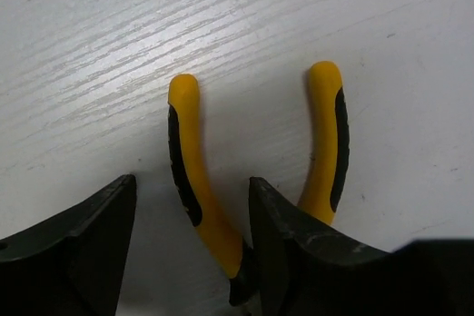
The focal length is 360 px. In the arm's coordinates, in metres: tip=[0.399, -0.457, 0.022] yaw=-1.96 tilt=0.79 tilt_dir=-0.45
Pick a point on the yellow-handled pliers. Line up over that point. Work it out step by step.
Yellow-handled pliers: pixel (192, 168)
Where the gripper would land: (190, 184)
Offset right in the image: about 0.000 m
Offset up in the image: about 0.008 m
Image right, in the arm's axes = (cos(yaw), sin(yaw)) = (cos(-1.96), sin(-1.96)) = (-0.379, -0.925)
Image up, in the arm's axes = (-sin(yaw), cos(yaw)) = (0.925, -0.379)
Move = offset right * image right + offset up * image up = 0.000 * (-0.379, -0.925) + 0.008 * (0.925, -0.379) = (0.007, -0.003) m
New position = tip + move = (0.399, -0.457) + (0.007, -0.003) = (0.406, -0.460) m
Distance to move = sqrt(0.007^2 + (-0.003)^2) = 0.008 m
Lined up already (within 0.02 m)? 0.008 < 0.02, so yes
